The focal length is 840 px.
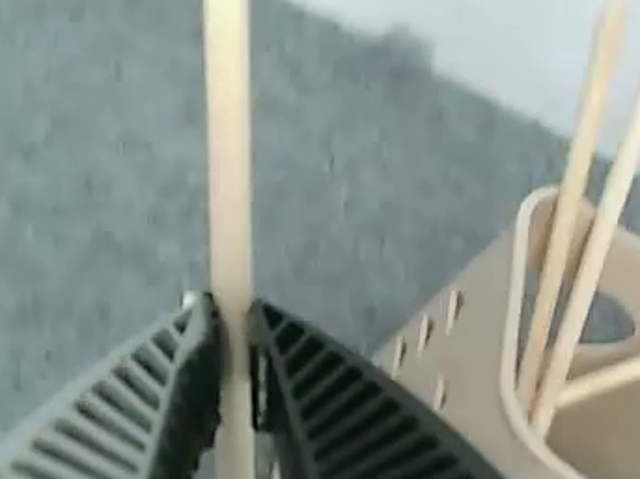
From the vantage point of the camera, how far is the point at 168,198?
35.5cm

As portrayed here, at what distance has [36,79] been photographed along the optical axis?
0.358 metres

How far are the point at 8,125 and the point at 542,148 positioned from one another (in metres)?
0.270

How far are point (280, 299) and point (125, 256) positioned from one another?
66mm

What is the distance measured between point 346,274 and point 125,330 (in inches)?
3.92

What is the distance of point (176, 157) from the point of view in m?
0.366

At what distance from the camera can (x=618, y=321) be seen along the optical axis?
0.414 m

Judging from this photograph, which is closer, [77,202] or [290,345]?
[290,345]

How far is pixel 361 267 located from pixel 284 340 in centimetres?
25.1

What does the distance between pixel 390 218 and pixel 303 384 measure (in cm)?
28.3

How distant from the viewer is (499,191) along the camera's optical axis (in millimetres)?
427

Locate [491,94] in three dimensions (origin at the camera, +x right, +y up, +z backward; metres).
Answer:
(0.092, 0.078, -0.448)

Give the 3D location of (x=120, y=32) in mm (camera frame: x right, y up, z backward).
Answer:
(-92, 96, -385)

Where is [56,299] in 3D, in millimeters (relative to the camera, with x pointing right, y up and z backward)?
(-99, -22, -318)

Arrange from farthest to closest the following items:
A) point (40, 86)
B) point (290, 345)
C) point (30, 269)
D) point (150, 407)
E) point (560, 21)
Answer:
point (560, 21) > point (40, 86) > point (30, 269) > point (290, 345) > point (150, 407)

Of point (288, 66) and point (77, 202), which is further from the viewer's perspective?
point (288, 66)

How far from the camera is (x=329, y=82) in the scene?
0.419 metres

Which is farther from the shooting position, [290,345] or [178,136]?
[178,136]

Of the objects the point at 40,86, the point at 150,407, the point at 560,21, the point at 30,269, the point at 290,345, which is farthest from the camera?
the point at 560,21

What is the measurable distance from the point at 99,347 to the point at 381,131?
17.8 cm

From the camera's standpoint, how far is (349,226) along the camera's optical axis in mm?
382

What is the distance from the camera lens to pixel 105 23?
1.263ft

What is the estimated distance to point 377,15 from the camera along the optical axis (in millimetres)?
428
